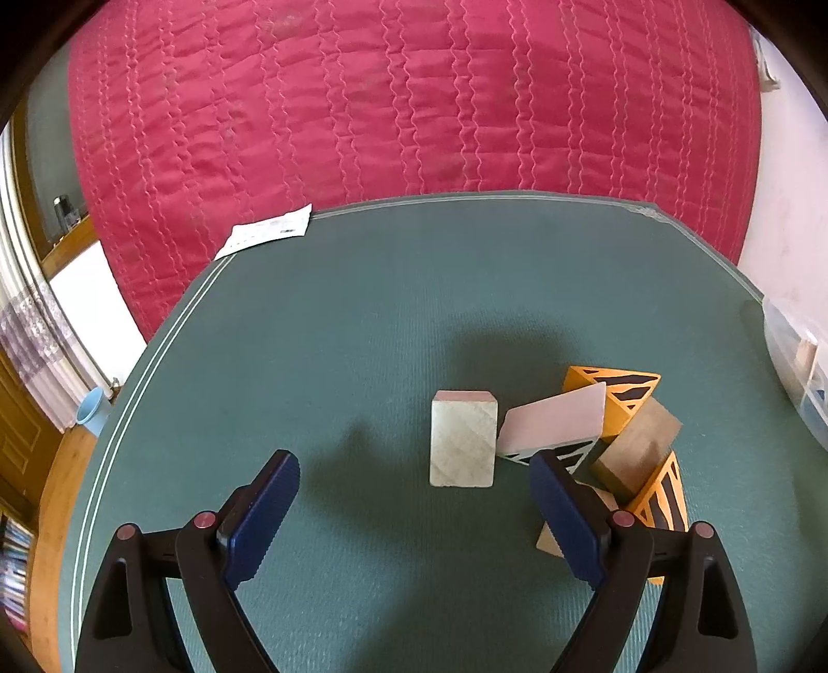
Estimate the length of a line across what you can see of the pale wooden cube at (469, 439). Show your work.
Actual span ≈ 2.9 cm
Endpoints: (431, 438), (496, 440)
Span in pixels = √((496 − 431)² + (440 − 438)²) = 65 px
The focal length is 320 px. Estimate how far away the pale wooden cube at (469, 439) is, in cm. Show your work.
Distance = focal length × actual span / span in pixels = 320 × 2.9 / 65 = 14.3 cm
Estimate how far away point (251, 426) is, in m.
0.178
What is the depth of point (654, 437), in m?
0.129
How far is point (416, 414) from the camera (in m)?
0.175
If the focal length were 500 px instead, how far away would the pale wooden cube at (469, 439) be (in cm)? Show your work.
Distance = focal length × actual span / span in pixels = 500 × 2.9 / 65 = 22.3 cm
